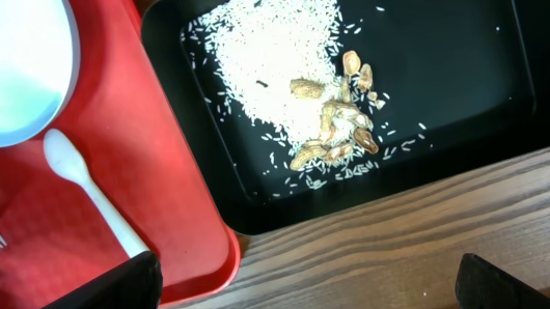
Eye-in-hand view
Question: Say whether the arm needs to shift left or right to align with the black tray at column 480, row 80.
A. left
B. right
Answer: B

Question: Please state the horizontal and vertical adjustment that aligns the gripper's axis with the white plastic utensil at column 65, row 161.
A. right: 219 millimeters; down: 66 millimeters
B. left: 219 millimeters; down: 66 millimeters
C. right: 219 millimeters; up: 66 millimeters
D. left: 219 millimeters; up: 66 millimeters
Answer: B

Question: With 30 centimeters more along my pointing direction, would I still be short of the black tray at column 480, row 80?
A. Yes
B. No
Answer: B

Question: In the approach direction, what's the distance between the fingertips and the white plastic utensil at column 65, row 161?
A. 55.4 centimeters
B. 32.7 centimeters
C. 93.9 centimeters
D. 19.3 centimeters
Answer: D

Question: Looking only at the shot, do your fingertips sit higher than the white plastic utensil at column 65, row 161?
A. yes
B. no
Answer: B

